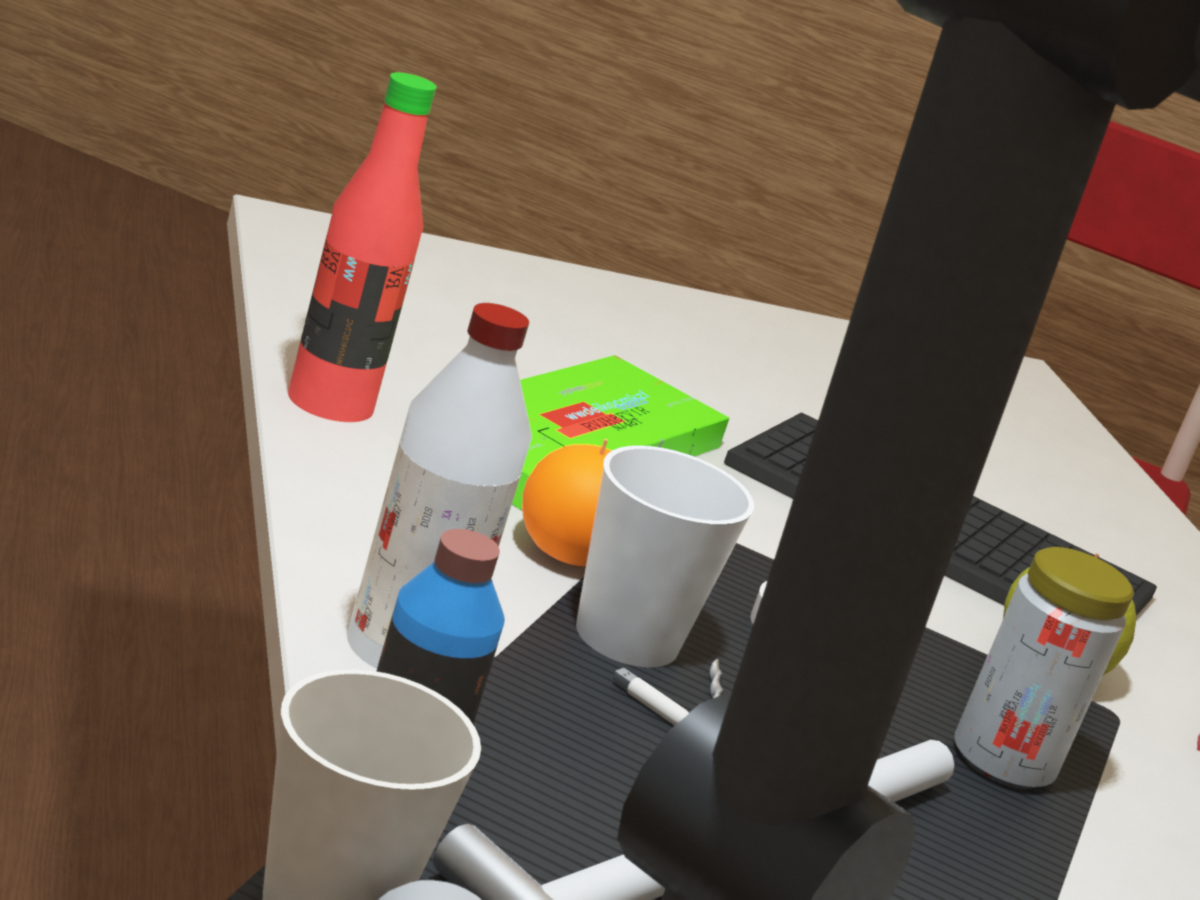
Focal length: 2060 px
* **the bottle at (365, 266) z distance from camera (inches):** 52.4
* **distance from camera to point (1007, 743) (inches):** 46.4
* **the plug at (649, 696) distance from viewpoint (inches):** 45.3
* **point (6, 428) camera depth (inches):** 111.2
